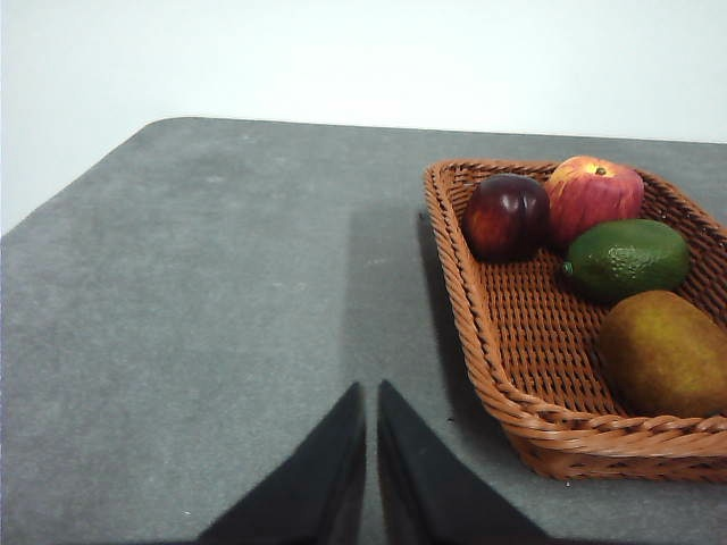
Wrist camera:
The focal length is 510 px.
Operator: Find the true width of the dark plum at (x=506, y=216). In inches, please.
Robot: I'd put it at 2.5in.
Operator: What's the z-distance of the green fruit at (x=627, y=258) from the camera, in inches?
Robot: Roughly 12.8in.
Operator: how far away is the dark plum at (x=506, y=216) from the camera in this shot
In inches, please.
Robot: The dark plum at (x=506, y=216) sits about 14.4in away.
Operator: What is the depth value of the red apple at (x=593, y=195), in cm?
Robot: The camera is 36.6cm from the red apple at (x=593, y=195).
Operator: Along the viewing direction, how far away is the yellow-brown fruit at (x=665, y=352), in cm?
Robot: It's roughly 24.9cm from the lens.
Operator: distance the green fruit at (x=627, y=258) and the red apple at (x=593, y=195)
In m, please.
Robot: About 0.061m.
